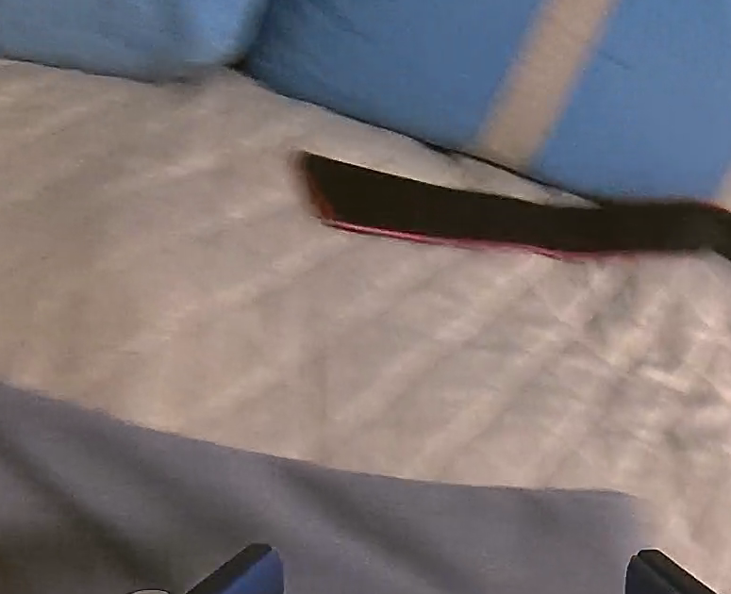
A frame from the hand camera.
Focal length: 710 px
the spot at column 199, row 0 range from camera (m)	0.407
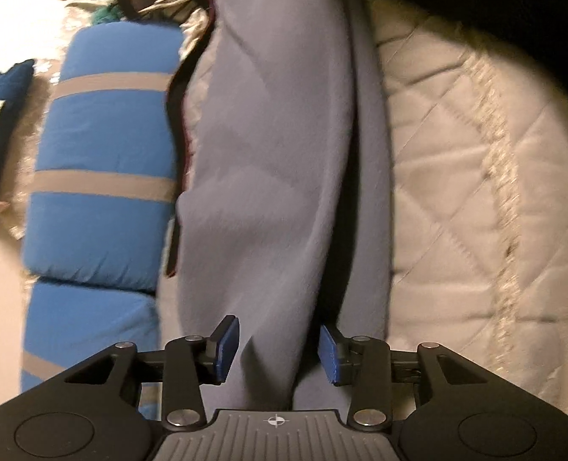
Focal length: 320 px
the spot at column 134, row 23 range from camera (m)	0.577
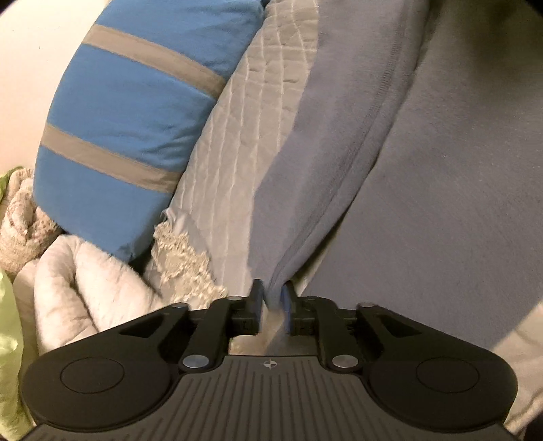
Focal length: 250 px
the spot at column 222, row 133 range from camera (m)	0.385
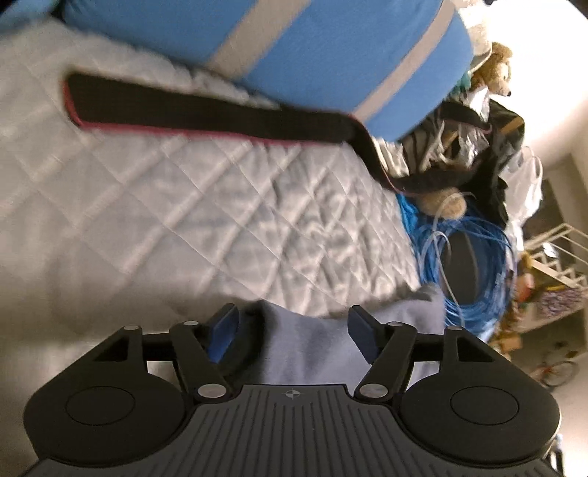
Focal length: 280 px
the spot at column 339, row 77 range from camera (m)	0.341
